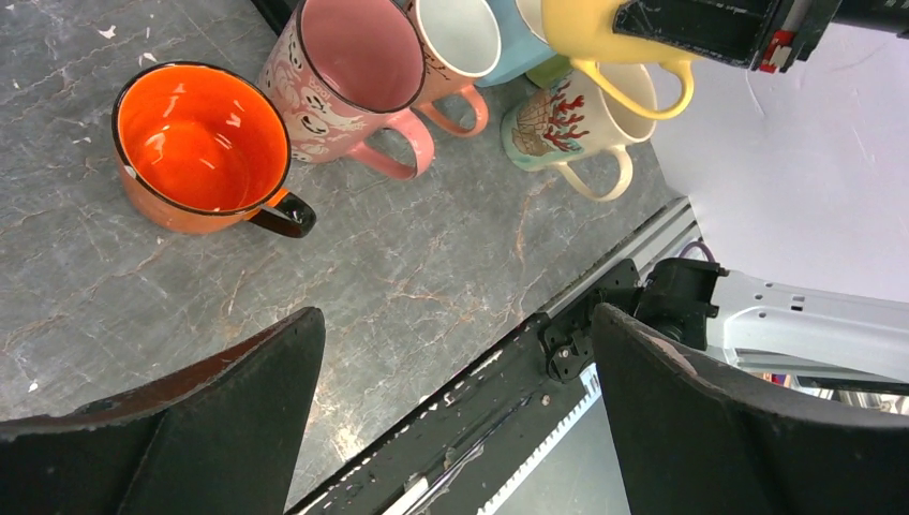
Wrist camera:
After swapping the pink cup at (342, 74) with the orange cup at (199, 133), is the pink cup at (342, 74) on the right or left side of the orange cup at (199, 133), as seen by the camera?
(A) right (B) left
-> (B) left
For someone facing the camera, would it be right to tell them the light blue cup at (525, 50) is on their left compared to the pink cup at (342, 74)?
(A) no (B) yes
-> (B) yes
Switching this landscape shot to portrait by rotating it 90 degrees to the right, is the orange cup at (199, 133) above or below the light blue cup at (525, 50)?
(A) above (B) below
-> (A) above
